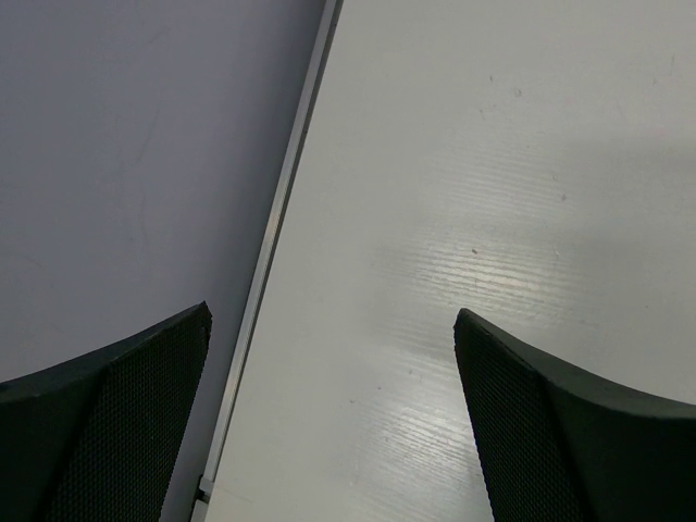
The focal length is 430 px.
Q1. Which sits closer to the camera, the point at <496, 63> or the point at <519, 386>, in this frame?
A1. point at <519, 386>

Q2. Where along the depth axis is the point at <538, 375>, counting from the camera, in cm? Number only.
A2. 8.6

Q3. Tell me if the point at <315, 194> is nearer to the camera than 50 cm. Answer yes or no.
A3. Yes.

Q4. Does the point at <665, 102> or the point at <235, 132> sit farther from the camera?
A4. point at <235, 132>

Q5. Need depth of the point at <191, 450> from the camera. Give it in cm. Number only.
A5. 34.8

